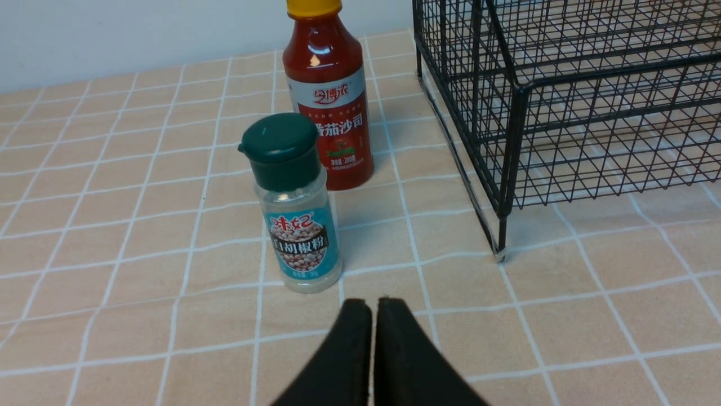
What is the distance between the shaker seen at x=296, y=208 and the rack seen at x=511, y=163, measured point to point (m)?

0.107

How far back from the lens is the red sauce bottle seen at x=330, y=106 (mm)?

319

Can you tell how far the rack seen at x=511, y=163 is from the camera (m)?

0.244

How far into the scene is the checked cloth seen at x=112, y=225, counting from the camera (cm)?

36.1

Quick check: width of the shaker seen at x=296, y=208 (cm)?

3.5

